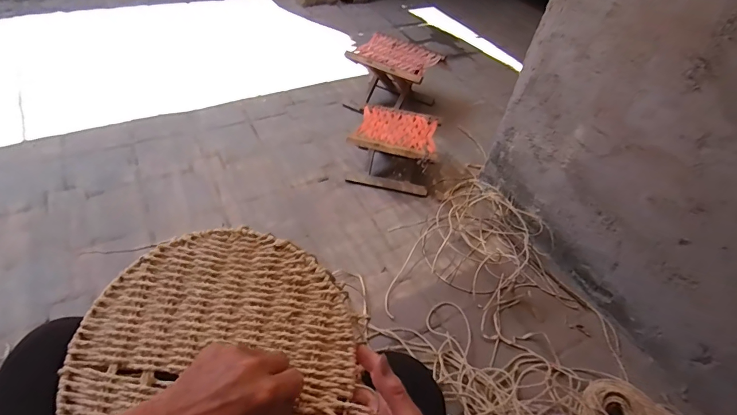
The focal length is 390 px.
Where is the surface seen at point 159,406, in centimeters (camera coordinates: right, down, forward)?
(-15.5, 14.8, 29.1)

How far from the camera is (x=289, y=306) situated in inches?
16.37

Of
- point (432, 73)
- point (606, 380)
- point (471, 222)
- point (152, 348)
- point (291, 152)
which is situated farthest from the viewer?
point (432, 73)

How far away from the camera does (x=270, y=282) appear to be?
42.8 centimetres

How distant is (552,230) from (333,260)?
26.43 inches

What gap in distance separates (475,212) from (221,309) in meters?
1.103

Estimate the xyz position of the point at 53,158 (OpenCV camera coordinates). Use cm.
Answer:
(-102.4, -15.9, 127.3)

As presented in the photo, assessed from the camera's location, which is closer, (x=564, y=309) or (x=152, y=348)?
(x=152, y=348)

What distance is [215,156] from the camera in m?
1.406

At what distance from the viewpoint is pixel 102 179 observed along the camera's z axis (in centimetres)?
125.9

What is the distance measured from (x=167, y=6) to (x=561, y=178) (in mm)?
2488

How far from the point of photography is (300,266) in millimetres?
434

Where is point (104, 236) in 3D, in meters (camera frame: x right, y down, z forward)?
(-0.758, 0.083, 1.124)

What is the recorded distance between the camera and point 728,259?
0.812m

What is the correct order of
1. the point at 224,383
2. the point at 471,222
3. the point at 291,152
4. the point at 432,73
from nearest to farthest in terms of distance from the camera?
the point at 224,383 < the point at 471,222 < the point at 291,152 < the point at 432,73

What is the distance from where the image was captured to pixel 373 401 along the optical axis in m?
0.391

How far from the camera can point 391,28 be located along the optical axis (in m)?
2.330

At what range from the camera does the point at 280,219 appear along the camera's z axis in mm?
1224

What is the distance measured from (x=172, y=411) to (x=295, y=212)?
978 millimetres

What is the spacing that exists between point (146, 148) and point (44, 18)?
1537 mm

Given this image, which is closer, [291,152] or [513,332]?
[513,332]

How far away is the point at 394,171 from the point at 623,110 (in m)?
0.738

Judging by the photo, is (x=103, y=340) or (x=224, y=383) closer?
(x=224, y=383)
